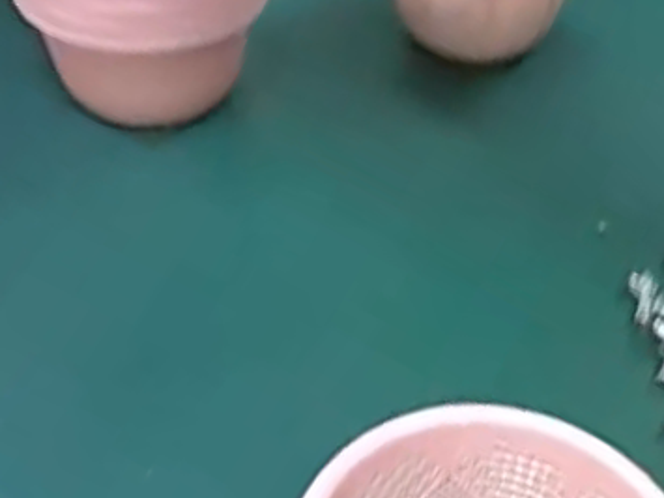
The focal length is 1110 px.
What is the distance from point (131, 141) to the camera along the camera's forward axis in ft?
2.24

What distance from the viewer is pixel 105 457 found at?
517 mm

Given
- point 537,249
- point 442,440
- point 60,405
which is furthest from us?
point 537,249

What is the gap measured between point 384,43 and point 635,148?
195 millimetres

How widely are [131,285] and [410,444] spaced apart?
19.8 centimetres

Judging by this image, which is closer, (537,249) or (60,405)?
(60,405)

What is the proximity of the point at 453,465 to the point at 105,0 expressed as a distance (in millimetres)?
337

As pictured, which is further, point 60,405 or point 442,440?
point 60,405

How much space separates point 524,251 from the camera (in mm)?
628

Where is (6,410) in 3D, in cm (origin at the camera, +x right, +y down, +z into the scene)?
(-14.9, 7.4, 52.2)

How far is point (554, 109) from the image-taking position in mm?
729

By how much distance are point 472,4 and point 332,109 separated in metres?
0.11

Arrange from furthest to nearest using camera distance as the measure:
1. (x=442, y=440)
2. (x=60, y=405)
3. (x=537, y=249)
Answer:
(x=537, y=249) > (x=60, y=405) > (x=442, y=440)

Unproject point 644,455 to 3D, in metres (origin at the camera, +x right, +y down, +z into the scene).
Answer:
(0.152, 0.100, 0.535)

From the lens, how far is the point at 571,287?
610 mm

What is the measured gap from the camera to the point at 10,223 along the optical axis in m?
0.61

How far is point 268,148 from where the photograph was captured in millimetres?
680

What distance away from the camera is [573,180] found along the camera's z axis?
0.68m

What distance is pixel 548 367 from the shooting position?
0.57 metres

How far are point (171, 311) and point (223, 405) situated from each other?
0.196 feet

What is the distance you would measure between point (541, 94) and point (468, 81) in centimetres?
5.1

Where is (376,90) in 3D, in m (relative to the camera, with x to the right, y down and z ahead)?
(0.031, -0.108, 0.748)

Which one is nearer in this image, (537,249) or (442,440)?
(442,440)
